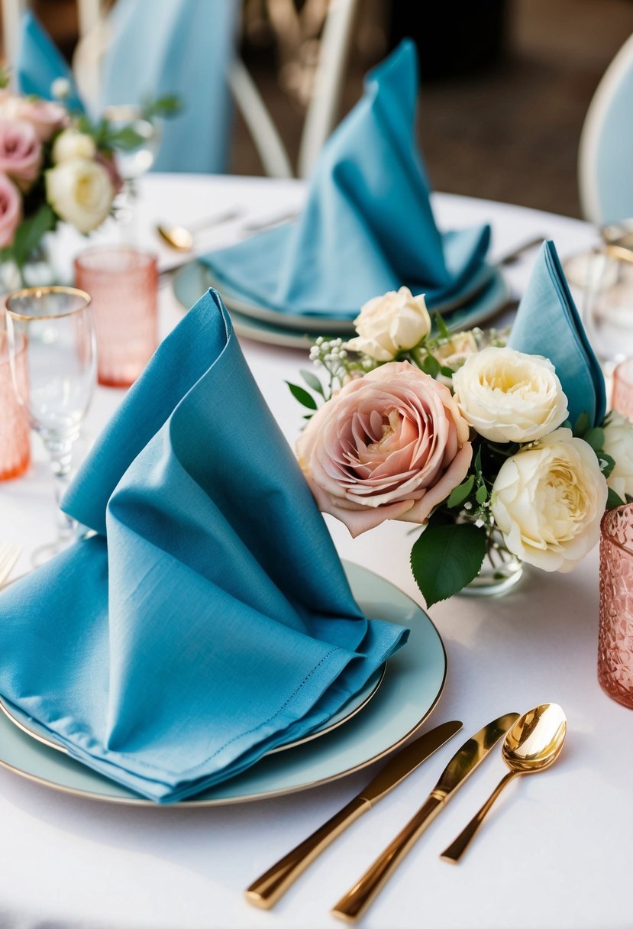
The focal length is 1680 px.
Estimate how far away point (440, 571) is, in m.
0.986
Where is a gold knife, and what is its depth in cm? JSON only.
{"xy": [347, 816], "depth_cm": 89.8}
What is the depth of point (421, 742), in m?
0.946
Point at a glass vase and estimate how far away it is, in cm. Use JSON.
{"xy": [495, 570], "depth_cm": 109.2}
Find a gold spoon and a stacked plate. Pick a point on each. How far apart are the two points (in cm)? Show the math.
Gold spoon: at (520, 759), depth ≈ 93.7 cm
Stacked plate: at (310, 328), depth ≈ 136.8 cm
Difference in the image plane ≈ 30.0 cm
Depth difference = 136.8 - 93.7 = 43.1 cm
Straight-line distance = √(difference in the image plane² + depth difference²) = √(30.0² + 43.1²) = 52.5 cm
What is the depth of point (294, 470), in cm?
99.4
